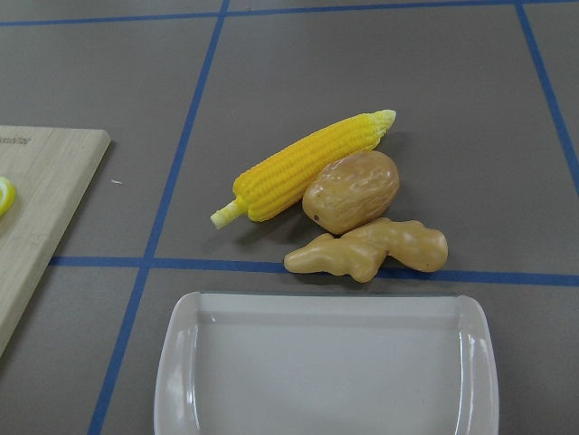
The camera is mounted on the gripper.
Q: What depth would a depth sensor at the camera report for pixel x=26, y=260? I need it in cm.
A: 38.4 centimetres.
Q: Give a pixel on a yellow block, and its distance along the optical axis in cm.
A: I can't spot any yellow block.
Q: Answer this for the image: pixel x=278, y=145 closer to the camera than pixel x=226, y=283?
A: No.
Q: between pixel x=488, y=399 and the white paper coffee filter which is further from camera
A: This image doesn't seem to have a white paper coffee filter in it.
